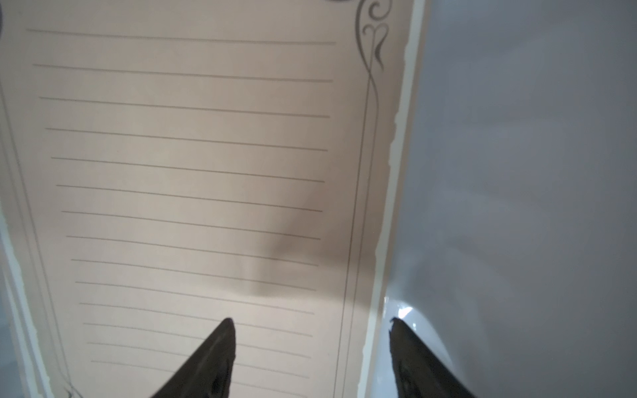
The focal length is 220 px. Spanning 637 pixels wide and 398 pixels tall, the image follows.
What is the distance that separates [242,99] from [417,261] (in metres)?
0.09

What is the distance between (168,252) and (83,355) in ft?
0.29

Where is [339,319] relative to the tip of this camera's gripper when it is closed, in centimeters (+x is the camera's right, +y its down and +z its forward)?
(1.3, 0.3, 1.3)

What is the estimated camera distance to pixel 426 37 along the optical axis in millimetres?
77

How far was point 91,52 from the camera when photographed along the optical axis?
0.304 feet

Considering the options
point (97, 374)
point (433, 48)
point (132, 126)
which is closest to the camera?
point (433, 48)

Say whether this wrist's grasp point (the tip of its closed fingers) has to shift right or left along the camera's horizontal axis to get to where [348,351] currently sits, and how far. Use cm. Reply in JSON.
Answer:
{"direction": "right", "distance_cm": 1.8}

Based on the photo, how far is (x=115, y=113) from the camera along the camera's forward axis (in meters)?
0.10

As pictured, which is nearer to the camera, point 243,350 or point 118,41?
point 118,41

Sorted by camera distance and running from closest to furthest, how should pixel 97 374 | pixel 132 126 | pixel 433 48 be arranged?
1. pixel 433 48
2. pixel 132 126
3. pixel 97 374

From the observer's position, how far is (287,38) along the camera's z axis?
8.4cm

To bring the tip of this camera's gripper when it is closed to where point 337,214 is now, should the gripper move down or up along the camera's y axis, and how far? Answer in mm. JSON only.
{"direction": "up", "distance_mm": 45}

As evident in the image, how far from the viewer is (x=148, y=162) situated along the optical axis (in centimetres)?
10.1

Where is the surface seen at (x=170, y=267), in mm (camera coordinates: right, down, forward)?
(-70, 31, 111)

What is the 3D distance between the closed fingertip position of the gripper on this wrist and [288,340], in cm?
2.7

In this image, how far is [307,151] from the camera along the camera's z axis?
92mm

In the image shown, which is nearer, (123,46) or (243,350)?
(123,46)

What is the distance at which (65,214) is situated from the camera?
0.11 meters

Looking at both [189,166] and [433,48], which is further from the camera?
[189,166]

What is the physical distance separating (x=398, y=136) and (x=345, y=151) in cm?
2.1

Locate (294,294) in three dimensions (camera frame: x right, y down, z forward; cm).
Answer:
(-0.8, 4.2, 10.8)

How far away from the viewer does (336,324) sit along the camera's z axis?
0.11m

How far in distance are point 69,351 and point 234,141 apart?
0.15 metres

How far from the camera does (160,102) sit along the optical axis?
9.5cm

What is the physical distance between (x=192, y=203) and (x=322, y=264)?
6.5 centimetres

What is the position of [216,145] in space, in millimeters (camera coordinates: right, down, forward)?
(-40, -22, 96)

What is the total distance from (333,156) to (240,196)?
0.145ft
